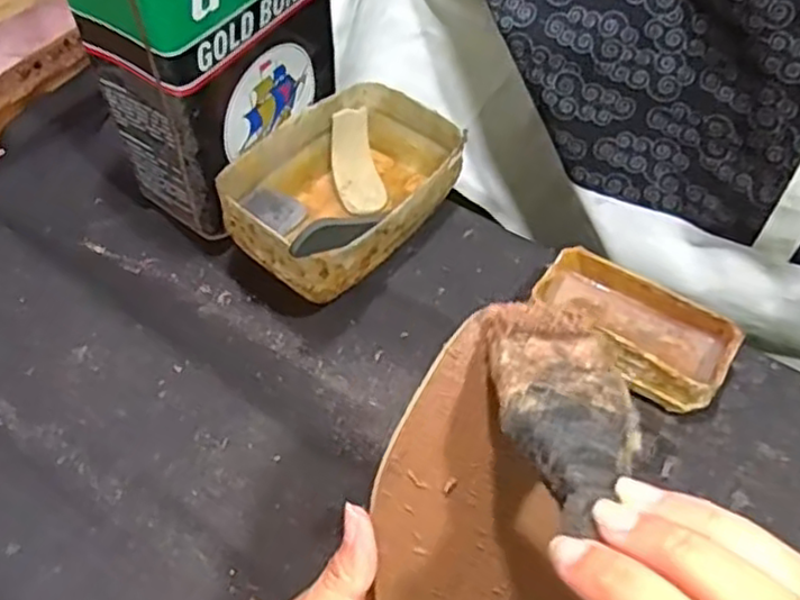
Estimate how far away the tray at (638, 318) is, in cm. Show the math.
Opposite edges: (540, 276), (724, 381)
Real size ≈ 14.5 cm
Apparent size = √((724 − 540)² + (381 − 276)²) = 212 px
Focal length ≈ 750 px
Distance = focal length × real size ÷ apparent size = 750 × 14.5 ÷ 212 = 51.3 cm
